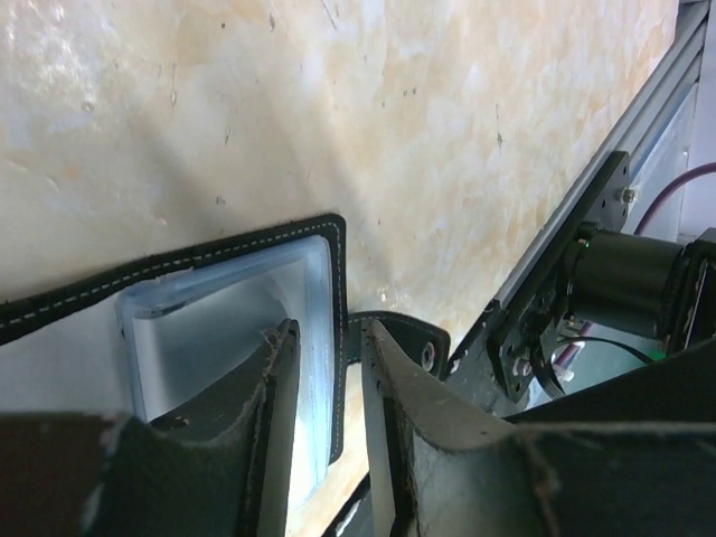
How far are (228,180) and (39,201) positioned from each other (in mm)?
48

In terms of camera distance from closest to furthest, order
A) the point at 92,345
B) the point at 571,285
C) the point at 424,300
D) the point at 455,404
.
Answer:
the point at 455,404
the point at 92,345
the point at 424,300
the point at 571,285

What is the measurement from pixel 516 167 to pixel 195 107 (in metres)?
0.190

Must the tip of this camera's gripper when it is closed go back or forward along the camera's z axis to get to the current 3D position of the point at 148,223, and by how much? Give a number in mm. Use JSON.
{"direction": "back", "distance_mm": 30}

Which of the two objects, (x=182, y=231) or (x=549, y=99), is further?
(x=549, y=99)

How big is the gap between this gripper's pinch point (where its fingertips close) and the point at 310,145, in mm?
58

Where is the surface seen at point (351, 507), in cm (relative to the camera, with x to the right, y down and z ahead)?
(-0.3, 11.2, 22.7)

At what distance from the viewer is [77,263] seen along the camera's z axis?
10.8 centimetres

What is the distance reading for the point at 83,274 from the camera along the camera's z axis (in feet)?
0.360

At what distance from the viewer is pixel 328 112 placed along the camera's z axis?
0.154 meters

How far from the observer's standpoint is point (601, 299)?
308 millimetres

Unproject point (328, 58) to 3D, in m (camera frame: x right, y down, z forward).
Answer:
(-0.009, -0.065, 0.148)

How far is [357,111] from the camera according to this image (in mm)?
163

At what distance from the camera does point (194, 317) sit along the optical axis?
12.5 cm

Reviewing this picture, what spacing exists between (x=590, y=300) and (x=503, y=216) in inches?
3.78

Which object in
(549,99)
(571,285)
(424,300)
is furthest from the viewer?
(571,285)

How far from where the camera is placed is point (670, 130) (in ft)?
1.562

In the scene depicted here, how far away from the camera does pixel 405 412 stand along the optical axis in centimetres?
8.2

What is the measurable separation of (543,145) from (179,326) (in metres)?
0.236

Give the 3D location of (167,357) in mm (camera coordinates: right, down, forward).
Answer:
(-49, 23, 120)

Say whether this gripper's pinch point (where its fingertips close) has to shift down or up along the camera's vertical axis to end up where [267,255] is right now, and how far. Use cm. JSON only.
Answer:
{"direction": "up", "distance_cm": 2.3}

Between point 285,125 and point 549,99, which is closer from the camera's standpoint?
point 285,125

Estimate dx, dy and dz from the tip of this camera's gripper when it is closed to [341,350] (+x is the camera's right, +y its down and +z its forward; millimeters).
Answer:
(3, 12, 33)

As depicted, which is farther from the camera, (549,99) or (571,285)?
(571,285)

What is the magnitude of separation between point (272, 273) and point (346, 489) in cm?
12.4

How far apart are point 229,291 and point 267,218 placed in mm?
27

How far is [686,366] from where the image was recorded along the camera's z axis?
0.130 meters
